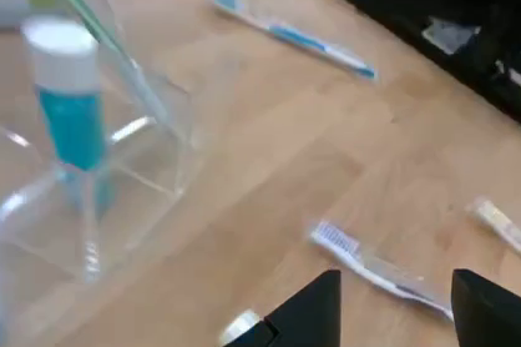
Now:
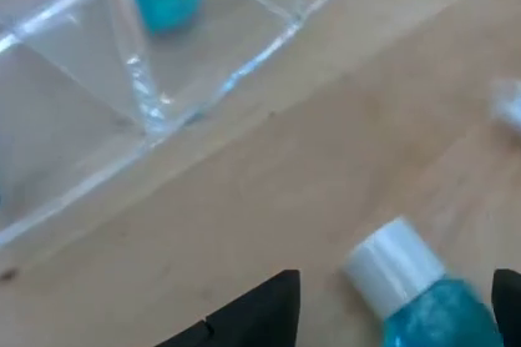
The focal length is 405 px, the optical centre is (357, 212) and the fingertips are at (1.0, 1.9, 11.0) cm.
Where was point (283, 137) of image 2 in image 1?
[174, 271]
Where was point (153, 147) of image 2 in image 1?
[88, 290]
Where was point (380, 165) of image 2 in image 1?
[236, 278]
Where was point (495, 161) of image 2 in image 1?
[308, 267]
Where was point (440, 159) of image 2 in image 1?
[275, 269]
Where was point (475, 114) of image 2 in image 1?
[293, 239]
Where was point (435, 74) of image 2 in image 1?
[268, 217]
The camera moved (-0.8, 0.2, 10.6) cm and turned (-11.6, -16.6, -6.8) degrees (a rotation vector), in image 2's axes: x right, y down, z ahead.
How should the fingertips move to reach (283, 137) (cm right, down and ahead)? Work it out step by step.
Same point in image 1: (174, 271)
Lens distortion: small
Corrected for the turn = (174, 271) rotated by (11.6, 16.6, 6.8) degrees = (302, 173)
Disparity in y = 173 − 137 = 36 px
Pixels from centre = 173 − 212 = -39 px
Depth = (focal length × move down − pixels from centre × move ahead) ÷ disparity = (405 × 0.2 − (-39) × 10.6) ÷ 36 = (81 − (-413.4)) ÷ 36 = 494.4 ÷ 36 = 13.7 cm
Right of the camera = (x − centre x) × depth ÷ focal length = (283 − 357) × 13.7 ÷ 405 = -2.5 cm
Down from the camera = (y − centre y) × depth ÷ focal length = (137 − 212) × 13.7 ÷ 405 = -2.5 cm
Offset = (right, down, depth) − fingertips = (-2.5, -2.5, 13.7) − (1.0, 1.9, 11.0) = (-3.5, -4.4, 2.7) cm
If I closed now, would that point be between the fingertips? no
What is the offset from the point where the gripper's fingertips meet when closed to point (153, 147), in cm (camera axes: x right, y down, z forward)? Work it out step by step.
Same point in image 1: (88, 290)
Lens distortion: small
Corrected for the turn = (88, 290) rotated by (11.6, 16.6, 6.8) degrees = (233, 181)
Disparity in x = 233 − 153 = 80 px
Pixels from centre = 233 − 357 = -124 px
Depth = (focal length × move right − pixels from centre × move ahead) ÷ disparity = (405 × (-0.8) − (-124) × 10.6) ÷ 80 = (-324 − (-1314.4)) ÷ 80 = 990.4 ÷ 80 = 12.4 cm
Right of the camera = (x − centre x) × depth ÷ focal length = (153 − 357) × 12.4 ÷ 405 = -6.2 cm
Down from the camera = (y − centre y) × depth ÷ focal length = (147 − 212) × 12.4 ÷ 405 = -2.0 cm
Offset = (right, down, depth) − fingertips = (-6.2, -2.0, 12.4) − (1.0, 1.9, 11.0) = (-7.2, -3.9, 1.4) cm
If I closed now, would that point be between the fingertips? no
